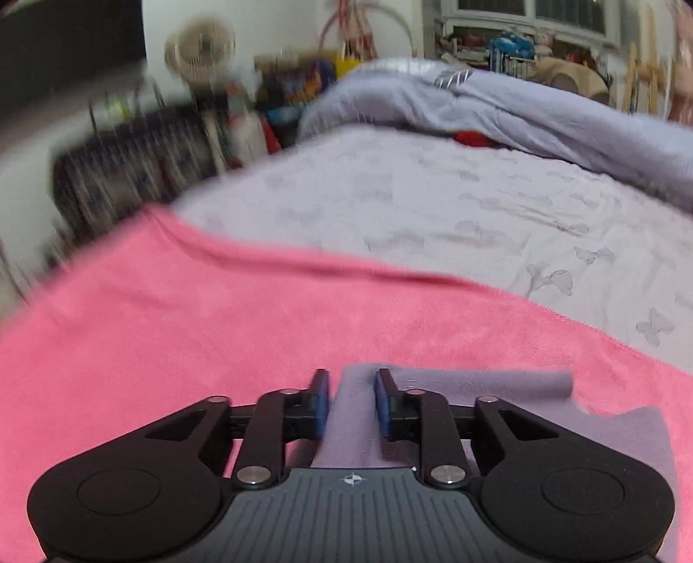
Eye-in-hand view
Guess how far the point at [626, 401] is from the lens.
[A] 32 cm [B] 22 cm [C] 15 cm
[C]

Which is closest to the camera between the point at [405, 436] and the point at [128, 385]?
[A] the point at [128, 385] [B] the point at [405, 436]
[B]

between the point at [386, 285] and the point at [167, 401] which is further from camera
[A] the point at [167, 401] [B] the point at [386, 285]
[B]

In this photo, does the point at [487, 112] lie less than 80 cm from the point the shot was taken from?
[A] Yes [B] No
[A]

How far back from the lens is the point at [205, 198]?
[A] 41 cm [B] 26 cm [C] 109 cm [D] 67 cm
[A]

